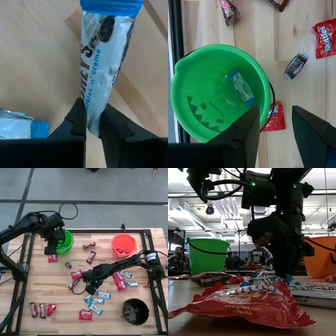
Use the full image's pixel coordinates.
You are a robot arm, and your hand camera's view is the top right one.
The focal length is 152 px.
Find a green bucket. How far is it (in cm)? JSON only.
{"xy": [194, 74], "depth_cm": 28.0}
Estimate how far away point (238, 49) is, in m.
0.234
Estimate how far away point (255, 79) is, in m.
0.347
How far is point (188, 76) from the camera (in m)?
0.269
